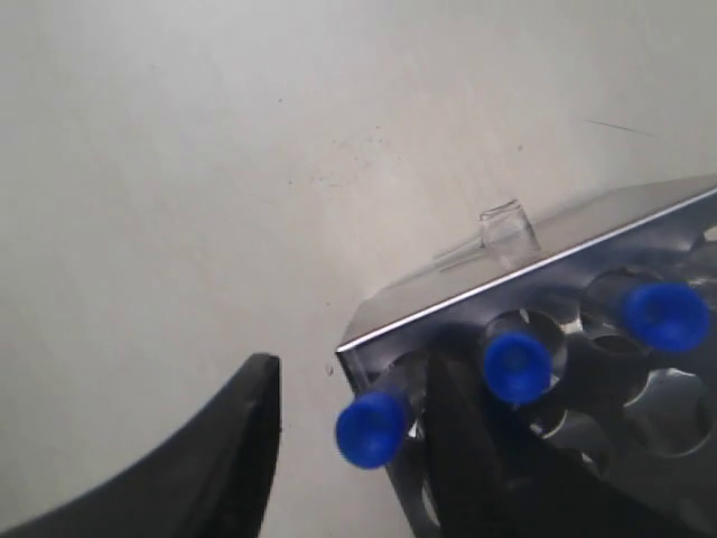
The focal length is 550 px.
(1) Estimate the distance between the camera and the spot at pixel (250, 195). (in centimetres)
Solution: 22 centimeters.
(2) What is the distance between the camera and the spot at pixel (317, 187)? (in centimetres)
Solution: 22 centimeters.
(3) How far into the scene is the spot at pixel (518, 56), counting from the camera? (in centimetres)
Solution: 22 centimeters.
(4) What distance separates the spot at pixel (603, 447) from the camera? (in centimetres)
Solution: 13 centimeters.
(5) how far between the spot at pixel (317, 187) and the spot at pixel (305, 34)
(in centimetres)
Solution: 6 centimeters.
(6) I'd like the distance from the camera to the spot at pixel (305, 34). (in centimetres)
Solution: 22 centimeters.
